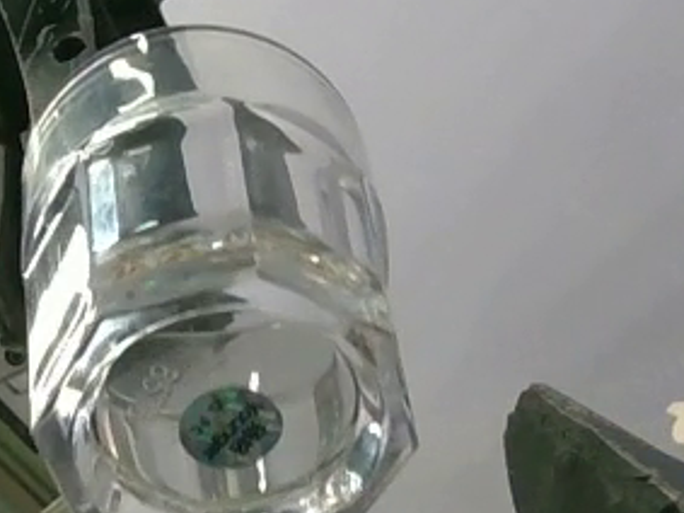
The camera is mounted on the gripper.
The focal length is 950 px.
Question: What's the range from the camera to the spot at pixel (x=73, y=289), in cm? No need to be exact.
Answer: It's about 11cm away.

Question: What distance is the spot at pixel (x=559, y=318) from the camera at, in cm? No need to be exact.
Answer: The camera is 70cm from the spot at pixel (x=559, y=318).

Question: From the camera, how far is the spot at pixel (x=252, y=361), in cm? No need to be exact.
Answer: Close to 11cm.

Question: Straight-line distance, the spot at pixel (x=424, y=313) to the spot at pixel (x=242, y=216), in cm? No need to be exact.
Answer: Just about 62cm.

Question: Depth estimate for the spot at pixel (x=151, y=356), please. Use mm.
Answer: It's 106mm away.

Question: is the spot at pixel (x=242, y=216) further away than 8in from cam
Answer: No

